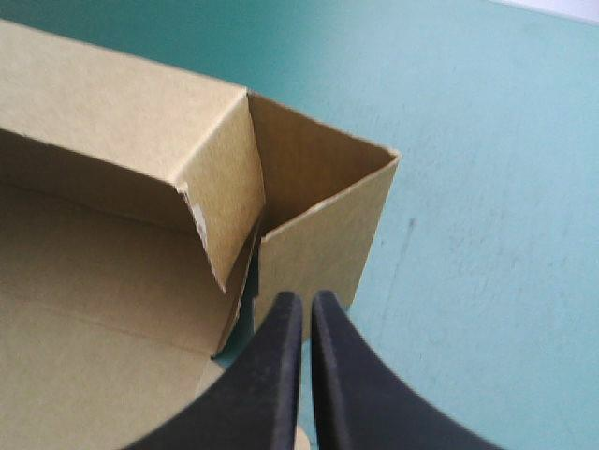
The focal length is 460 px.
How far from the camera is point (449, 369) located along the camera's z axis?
0.387m

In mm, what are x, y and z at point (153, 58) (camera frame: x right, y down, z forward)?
(-170, -170, 547)

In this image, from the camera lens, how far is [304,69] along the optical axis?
54.7 centimetres

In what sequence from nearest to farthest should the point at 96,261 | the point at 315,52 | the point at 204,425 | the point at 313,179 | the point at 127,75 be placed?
the point at 204,425, the point at 127,75, the point at 313,179, the point at 96,261, the point at 315,52

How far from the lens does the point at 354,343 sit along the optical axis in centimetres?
9.2

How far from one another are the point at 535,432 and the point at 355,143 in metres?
0.277

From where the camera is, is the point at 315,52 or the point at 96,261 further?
the point at 315,52

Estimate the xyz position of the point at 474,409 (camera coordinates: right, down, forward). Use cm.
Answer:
(14.0, 16.4, 37.3)

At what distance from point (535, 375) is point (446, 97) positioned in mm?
302

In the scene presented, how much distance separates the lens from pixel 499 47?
576mm

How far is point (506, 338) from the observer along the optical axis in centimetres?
40.2

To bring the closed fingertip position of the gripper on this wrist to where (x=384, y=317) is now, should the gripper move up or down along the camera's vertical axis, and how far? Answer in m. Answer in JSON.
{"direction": "down", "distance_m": 0.068}

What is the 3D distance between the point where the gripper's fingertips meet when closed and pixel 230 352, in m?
0.284

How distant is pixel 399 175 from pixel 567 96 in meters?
0.237

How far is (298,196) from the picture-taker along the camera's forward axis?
1.171 ft

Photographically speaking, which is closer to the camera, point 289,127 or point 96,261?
point 289,127

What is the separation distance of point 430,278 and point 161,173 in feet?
0.912

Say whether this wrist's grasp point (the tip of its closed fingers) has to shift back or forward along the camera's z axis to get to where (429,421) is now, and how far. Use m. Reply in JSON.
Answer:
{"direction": "back", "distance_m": 0.056}

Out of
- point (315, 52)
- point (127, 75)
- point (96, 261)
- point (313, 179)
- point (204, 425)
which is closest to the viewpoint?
point (204, 425)

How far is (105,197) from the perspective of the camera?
1.325 ft

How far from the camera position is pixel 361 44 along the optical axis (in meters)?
0.569

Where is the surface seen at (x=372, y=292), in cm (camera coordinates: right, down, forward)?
(6.6, 8.0, 41.8)

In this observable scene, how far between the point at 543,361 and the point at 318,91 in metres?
0.348

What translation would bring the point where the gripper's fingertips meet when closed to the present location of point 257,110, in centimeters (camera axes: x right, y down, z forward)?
(-2.8, -9.2, 17.6)

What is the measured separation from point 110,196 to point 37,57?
142mm

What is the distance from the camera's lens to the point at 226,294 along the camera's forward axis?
40.8cm

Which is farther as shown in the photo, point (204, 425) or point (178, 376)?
point (178, 376)
